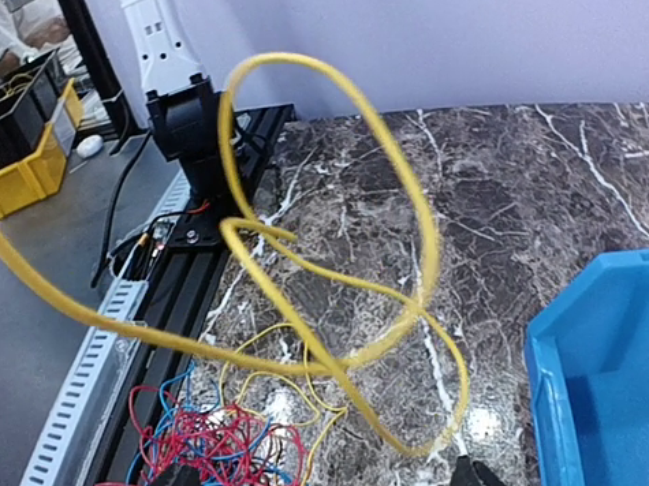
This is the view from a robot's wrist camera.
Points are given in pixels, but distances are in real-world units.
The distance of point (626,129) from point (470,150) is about 22 centimetres.
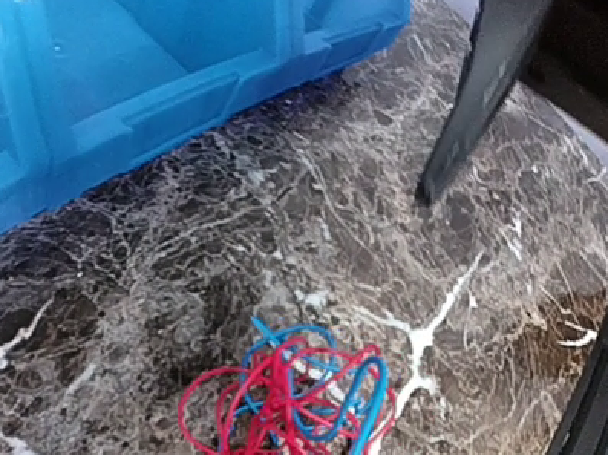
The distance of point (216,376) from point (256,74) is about 15 centimetres.
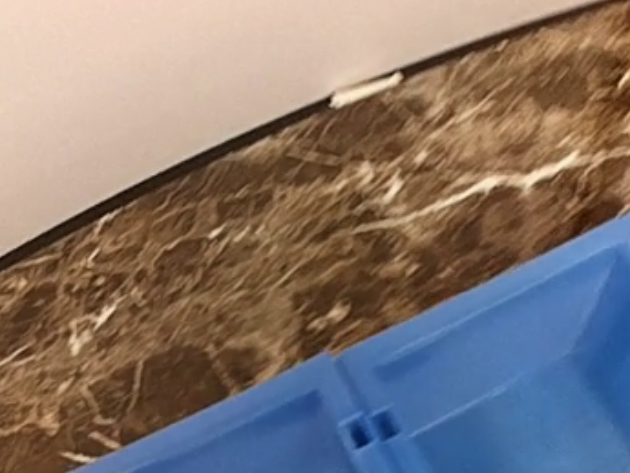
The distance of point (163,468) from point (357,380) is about 9 centimetres.
